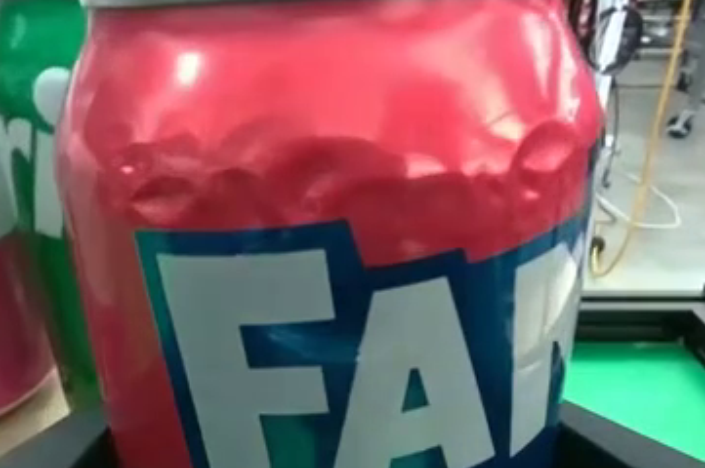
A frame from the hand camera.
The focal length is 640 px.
(1) Euclidean distance, fingertips → the red Fanta strawberry can? No need to be exact.
Solution: 49 millimetres
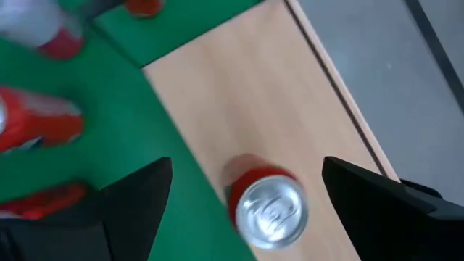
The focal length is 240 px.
(2) Euclidean distance, fingertips → the red Coca-Cola can at pixel (267, 206)? No need to be exact.
Solution: 74 millimetres
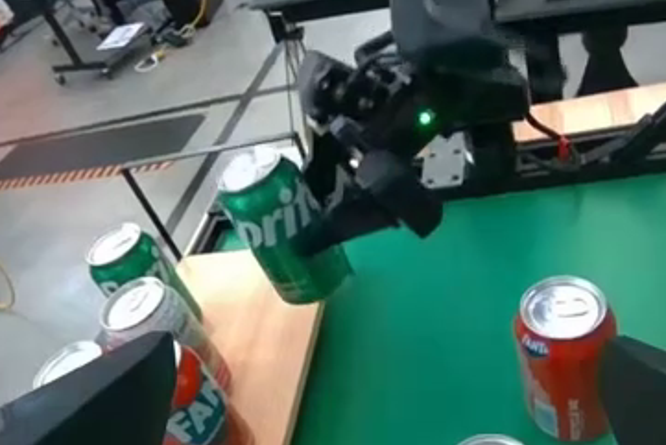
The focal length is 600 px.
(3) Euclidean distance, fingertips → the Sprite can? No need to be exact.
Solution: 332 millimetres
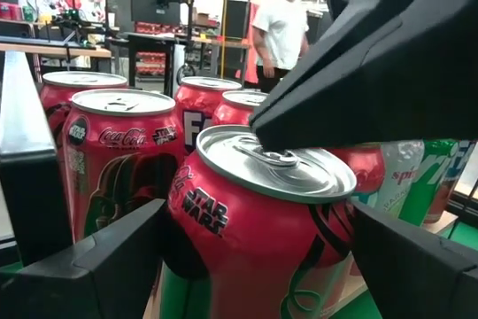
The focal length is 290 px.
(4) Euclidean distance, fingertips → the red Coca-Cola can at pixel (253, 231)? No need to be exact.
Solution: 33 millimetres
